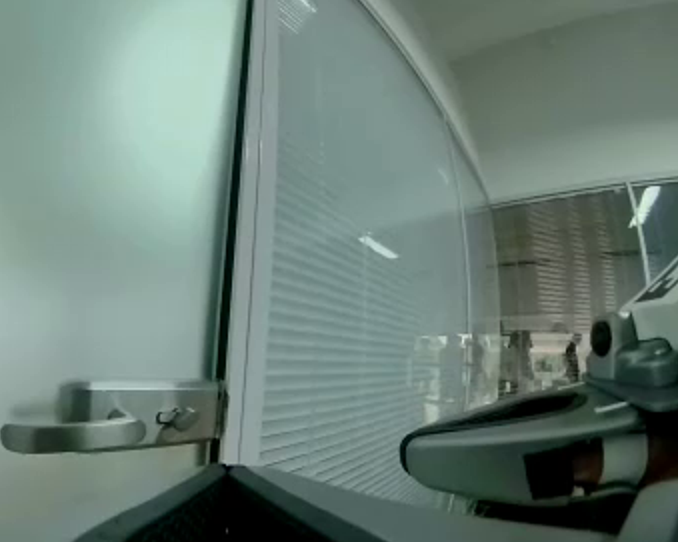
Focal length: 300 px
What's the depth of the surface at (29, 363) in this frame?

The surface at (29, 363) sits about 6.1 inches away.

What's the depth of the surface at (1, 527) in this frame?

The surface at (1, 527) sits about 3.4 inches away.

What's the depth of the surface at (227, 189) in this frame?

The surface at (227, 189) sits about 15.0 inches away.

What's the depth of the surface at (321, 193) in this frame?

The surface at (321, 193) sits about 20.9 inches away.

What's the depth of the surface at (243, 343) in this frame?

The surface at (243, 343) sits about 13.0 inches away.

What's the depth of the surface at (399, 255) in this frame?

The surface at (399, 255) sits about 30.1 inches away.

